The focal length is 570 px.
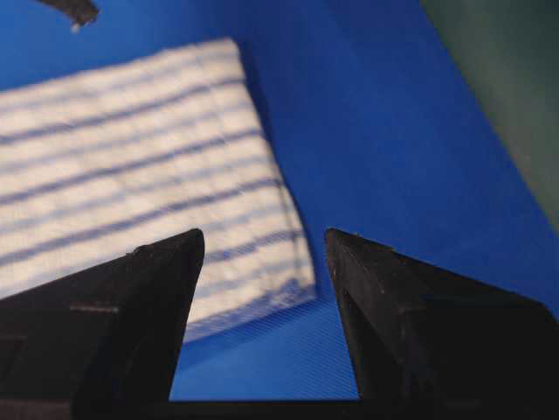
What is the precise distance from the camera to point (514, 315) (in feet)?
0.273

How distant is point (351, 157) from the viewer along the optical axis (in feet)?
0.943

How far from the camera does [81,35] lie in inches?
11.99

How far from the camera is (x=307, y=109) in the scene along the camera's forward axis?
29.6 centimetres

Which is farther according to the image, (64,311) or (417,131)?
(417,131)

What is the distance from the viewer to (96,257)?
10.35 inches

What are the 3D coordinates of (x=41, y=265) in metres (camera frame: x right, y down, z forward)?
(-0.108, 0.022, 0.261)

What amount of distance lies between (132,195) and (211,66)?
0.081 m

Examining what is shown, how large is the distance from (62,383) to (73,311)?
0.053 ft

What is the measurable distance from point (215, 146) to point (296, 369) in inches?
4.53

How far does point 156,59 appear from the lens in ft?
0.984

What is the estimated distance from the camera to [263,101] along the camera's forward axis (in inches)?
11.68

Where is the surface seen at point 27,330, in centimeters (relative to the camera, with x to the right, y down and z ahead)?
(-3.5, 1.6, 7.9)

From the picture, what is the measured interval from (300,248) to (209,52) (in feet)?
0.383

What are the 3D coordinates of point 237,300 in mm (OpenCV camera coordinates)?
(-18, 38, 260)

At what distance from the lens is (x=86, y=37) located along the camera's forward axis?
30.4 centimetres

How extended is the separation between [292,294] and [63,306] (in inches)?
7.20

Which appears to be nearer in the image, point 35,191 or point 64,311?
point 64,311

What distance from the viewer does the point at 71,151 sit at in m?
0.282

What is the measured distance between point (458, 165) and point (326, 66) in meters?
0.087
